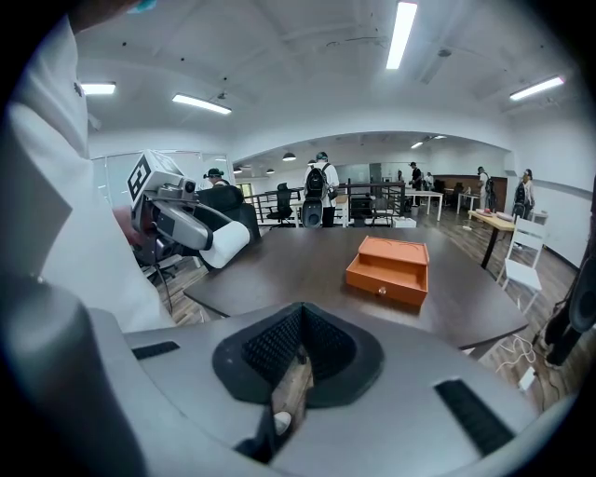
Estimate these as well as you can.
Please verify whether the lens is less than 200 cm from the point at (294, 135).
No

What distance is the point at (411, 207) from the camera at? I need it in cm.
Around 404.2 cm

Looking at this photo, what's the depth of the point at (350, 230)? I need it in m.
Around 0.914 m

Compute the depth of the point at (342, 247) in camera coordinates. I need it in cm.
Around 70.9 cm

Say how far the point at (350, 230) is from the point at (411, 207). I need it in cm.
Around 479.5 cm

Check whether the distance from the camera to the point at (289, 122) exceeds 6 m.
No

